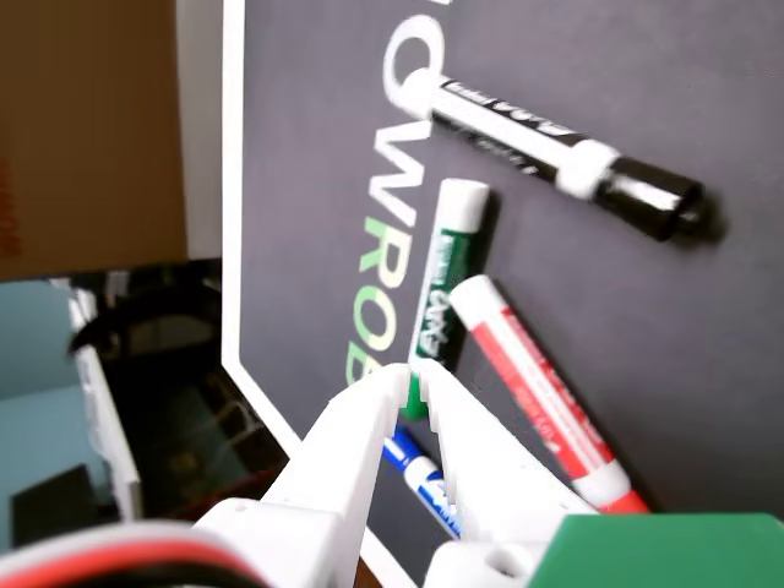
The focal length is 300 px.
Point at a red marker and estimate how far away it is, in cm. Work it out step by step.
Position in the image: (600, 480)
Opposite edges: (528, 415), (566, 389)
Size in the image = sqrt((566 - 528)**2 + (415 - 389)**2) = 46 px
Real size ~ 1.7 cm
Depth = focal length * real size / size in the image = 300 * 1.7 / 46 = 11.1 cm
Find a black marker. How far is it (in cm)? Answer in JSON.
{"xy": [654, 199], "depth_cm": 8.2}
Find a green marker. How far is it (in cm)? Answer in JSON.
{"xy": [461, 196], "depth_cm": 12.6}
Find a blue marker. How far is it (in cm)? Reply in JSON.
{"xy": [423, 477], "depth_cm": 16.9}
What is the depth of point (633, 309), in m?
0.102
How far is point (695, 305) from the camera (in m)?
0.091
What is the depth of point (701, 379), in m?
0.092
